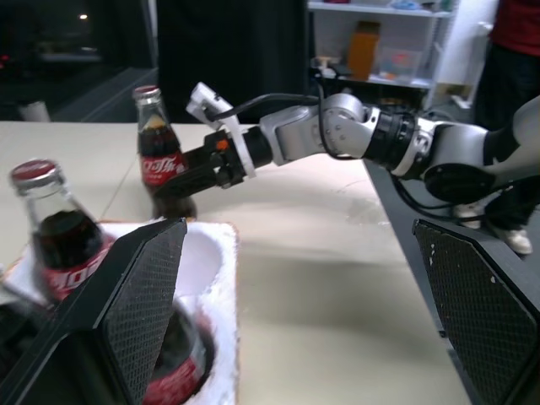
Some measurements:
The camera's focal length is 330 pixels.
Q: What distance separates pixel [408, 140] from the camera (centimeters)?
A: 35.1
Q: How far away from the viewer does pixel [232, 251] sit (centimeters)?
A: 27.6
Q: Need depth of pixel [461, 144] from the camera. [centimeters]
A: 33.9
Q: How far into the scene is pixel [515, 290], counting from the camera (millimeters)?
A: 63
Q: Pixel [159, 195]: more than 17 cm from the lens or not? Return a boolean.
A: True
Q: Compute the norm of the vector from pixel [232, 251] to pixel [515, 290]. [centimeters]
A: 22.8
